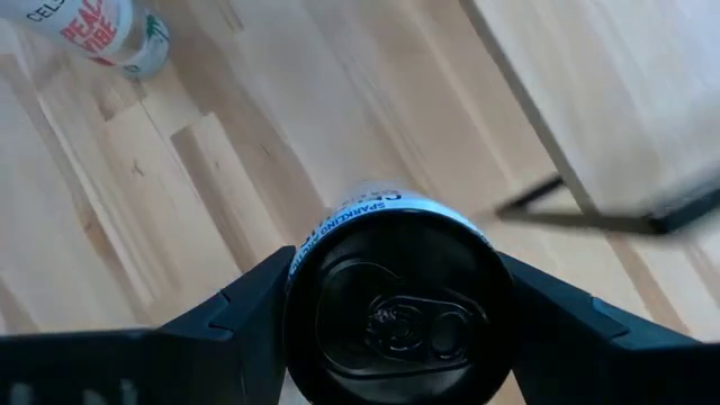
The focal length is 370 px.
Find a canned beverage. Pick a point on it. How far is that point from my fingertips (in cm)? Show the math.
Where the fingertips would meet: pixel (402, 264), depth: about 10.9 cm
Canned beverage: pixel (398, 320), depth: about 7.9 cm
Ahead = object depth - fingertip depth = 7.9 - 10.9 = -3.0 cm
Right of the fingertips: about -0.4 cm
Down from the fingertips: about 0.7 cm
Distance = sqrt(ahead^2 + right^2 + down^2) = sqrt((-3.0)^2 + (-0.4)^2 + 0.7^2) = 3.1 cm
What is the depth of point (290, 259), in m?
0.093
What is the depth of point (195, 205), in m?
0.303
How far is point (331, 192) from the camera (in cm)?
29.4
